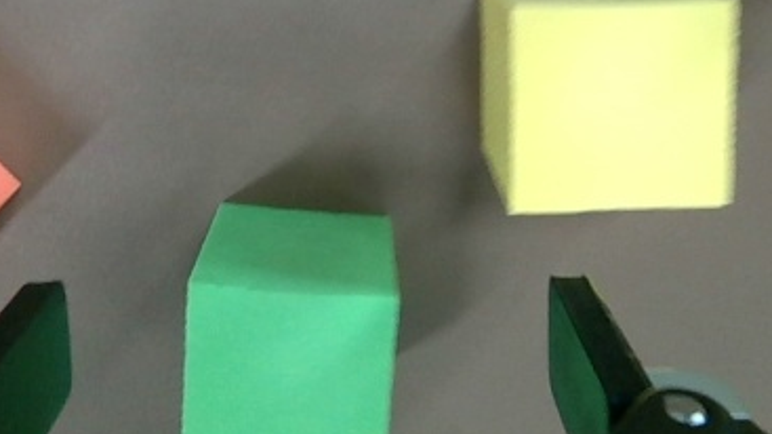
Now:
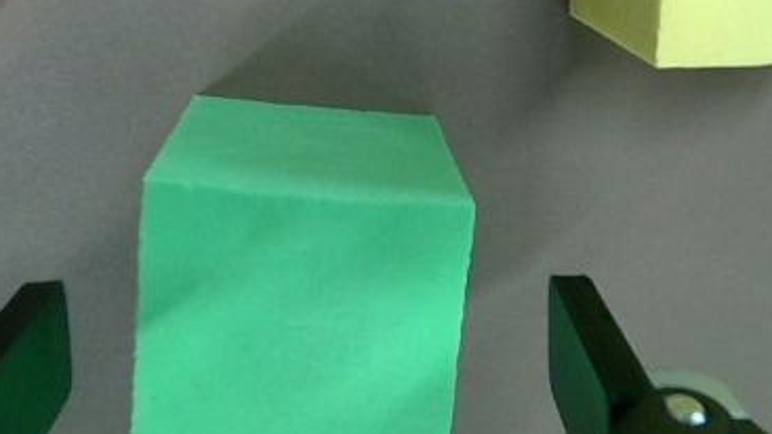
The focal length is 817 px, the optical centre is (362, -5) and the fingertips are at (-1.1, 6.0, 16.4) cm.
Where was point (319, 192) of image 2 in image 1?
[299, 288]
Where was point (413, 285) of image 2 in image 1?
[359, 348]
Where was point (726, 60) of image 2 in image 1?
[556, 208]
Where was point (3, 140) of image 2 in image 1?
[86, 232]
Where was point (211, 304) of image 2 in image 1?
[230, 359]
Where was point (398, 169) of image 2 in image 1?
[353, 268]
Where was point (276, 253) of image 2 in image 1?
[272, 327]
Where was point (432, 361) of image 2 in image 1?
[371, 396]
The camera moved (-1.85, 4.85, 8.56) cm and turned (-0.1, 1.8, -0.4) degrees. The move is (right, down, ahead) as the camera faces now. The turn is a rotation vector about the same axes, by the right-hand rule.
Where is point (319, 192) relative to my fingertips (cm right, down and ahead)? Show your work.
Same point in image 1: (299, 288)
Lens distortion: small
With the camera's turn undone = (299, 288) rotated by (0.1, -1.8, 0.4) degrees = (271, 287)
Disparity in y = 287 - 192 = 95 px
Pixels from centre = 287 - (-5) = 292 px
Depth = (focal length × move down - pixels from centre × move ahead) / disparity = (817 × 4.85 - 292 × 8.56) / 95 = (3962.45 - 2499.52) / 95 = 1462.93 / 95 = 15.4 cm
Right of the camera = (x - centre x) × depth / focal length = (319 - 362) × 15.4 / 817 = -0.8 cm
Down from the camera = (y - centre y) × depth / focal length = (192 - (-5)) × 15.4 / 817 = 3.7 cm
From the fingertips = (right, down, depth) - fingertips = (-0.8, 3.7, 15.4) - (-1.1, 6.0, 16.4) = (0.3, -2.3, -1.0) cm
Is that point where the fingertips would close? no
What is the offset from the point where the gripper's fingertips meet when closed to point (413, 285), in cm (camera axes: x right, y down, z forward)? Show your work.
Same point in image 1: (359, 348)
Lens distortion: small
With the camera's turn undone = (359, 348) rotated by (0.1, -1.8, 0.4) degrees = (331, 346)
Disparity in x = 331 - 413 = -82 px
Pixels from centre = 331 - 362 = -31 px
Depth = (focal length × move right - pixels from centre × move ahead) / disparity = (817 × (-1.85) - (-31) × 8.56) / (-82) = (-1511.45 - (-265.36)) / (-82) = -1246.09 / (-82) = 15.2 cm
Right of the camera = (x - centre x) × depth / focal length = (413 - 362) × 15.2 / 817 = 0.9 cm
Down from the camera = (y - centre y) × depth / focal length = (285 - (-5)) × 15.2 / 817 = 5.4 cm
From the fingertips = (right, down, depth) - fingertips = (0.9, 5.4, 15.2) - (-1.1, 6.0, 16.4) = (2.0, -0.6, -1.2) cm
Is that point where the fingertips would close? maybe
